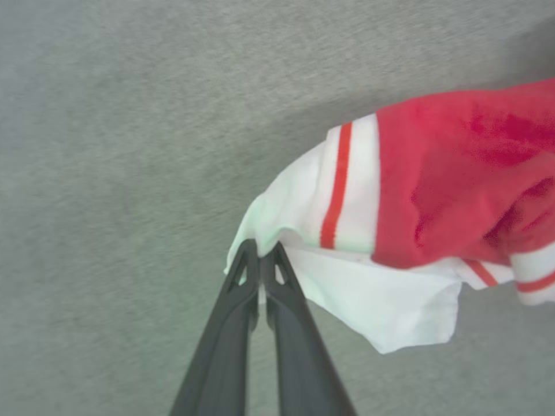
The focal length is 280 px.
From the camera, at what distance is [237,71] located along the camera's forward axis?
153mm

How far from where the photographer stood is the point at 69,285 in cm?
14.9

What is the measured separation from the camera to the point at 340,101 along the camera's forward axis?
154 mm

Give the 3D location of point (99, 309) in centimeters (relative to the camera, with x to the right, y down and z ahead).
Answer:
(-9.6, 5.5, 14.9)

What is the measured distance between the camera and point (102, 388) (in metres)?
0.148

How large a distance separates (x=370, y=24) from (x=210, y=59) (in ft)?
0.301

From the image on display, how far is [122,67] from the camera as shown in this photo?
15.3 centimetres

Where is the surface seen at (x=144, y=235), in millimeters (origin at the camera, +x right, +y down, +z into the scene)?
(-71, 15, 150)

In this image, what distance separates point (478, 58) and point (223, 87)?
144 millimetres

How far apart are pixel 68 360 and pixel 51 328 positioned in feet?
0.066

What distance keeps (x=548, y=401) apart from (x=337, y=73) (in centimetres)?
22.5

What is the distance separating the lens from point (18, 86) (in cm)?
15.3

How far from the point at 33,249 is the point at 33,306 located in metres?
0.032

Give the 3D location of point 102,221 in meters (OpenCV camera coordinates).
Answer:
(-0.096, 0.008, 0.150)

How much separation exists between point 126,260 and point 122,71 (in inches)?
4.15

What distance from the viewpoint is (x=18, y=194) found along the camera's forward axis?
151 mm

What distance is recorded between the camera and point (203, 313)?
149mm

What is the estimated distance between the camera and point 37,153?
0.497 feet
